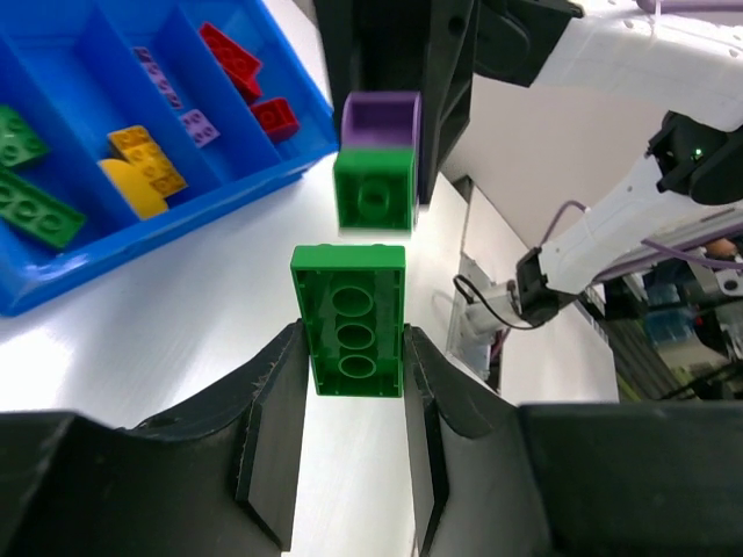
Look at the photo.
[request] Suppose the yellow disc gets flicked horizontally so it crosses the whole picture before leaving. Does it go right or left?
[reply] right
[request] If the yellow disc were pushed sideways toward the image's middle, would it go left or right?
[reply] right
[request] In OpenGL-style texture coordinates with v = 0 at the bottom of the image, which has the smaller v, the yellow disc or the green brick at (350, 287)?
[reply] the green brick
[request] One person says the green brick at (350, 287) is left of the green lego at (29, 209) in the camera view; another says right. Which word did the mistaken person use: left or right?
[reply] left
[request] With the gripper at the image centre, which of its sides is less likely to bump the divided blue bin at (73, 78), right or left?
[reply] right
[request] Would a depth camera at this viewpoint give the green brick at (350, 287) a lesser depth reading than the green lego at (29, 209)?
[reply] yes
